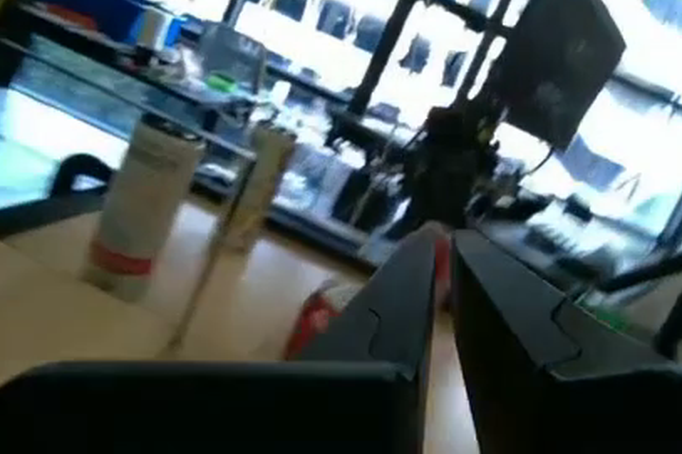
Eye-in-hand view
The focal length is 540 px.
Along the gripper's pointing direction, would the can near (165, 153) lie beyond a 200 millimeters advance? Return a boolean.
true
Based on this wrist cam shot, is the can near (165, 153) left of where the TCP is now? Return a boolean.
true
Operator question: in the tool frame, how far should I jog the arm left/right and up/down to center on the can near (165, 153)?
left by 185 millimeters, down by 85 millimeters
